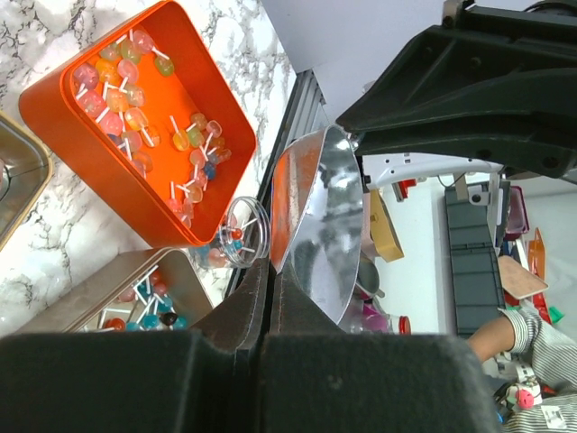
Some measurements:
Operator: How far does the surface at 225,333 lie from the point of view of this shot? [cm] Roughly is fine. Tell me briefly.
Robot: The z-distance from the camera to the surface at 225,333 is 7 centimeters.
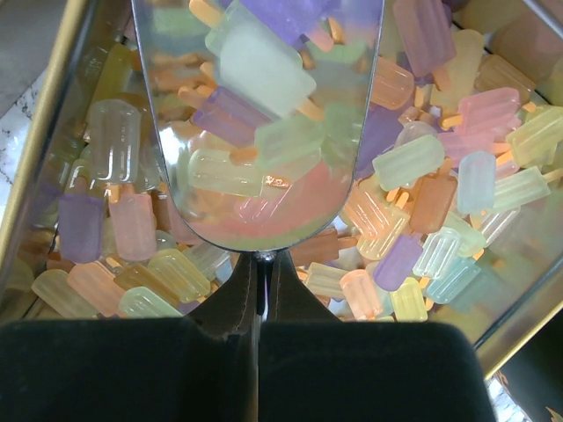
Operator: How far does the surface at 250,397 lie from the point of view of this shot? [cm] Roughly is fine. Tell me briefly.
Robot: The z-distance from the camera to the surface at 250,397 is 7 centimeters.
